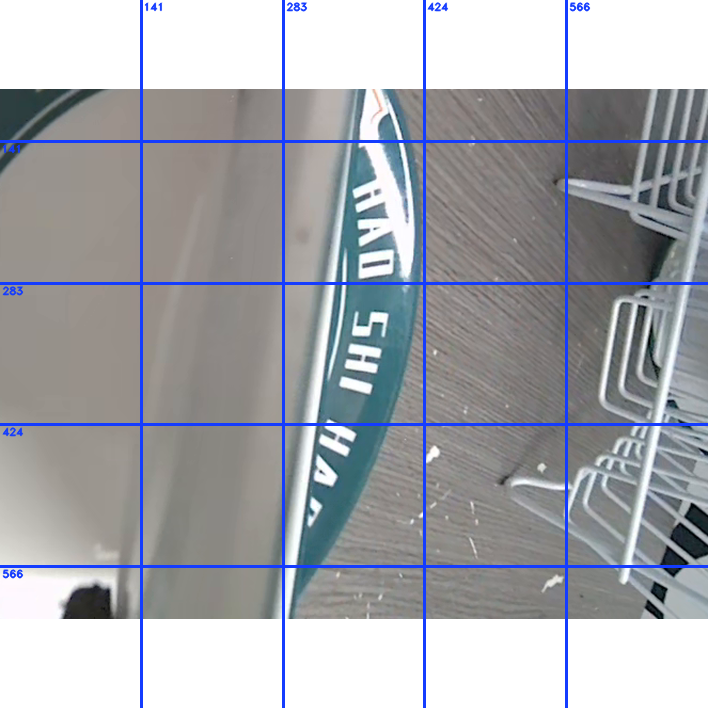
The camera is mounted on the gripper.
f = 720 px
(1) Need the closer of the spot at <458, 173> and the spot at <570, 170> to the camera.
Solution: The spot at <458, 173>.
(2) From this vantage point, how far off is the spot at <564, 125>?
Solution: 0.363 metres.
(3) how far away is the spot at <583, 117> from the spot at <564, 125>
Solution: 0.019 metres.
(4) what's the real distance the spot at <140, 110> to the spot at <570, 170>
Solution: 0.298 metres.
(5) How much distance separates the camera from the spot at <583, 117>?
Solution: 0.377 metres.
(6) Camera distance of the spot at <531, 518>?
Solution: 0.477 metres.
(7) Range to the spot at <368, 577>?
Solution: 0.335 metres.
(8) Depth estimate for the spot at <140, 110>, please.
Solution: 0.122 metres.
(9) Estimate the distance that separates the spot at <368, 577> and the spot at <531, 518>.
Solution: 0.167 metres.
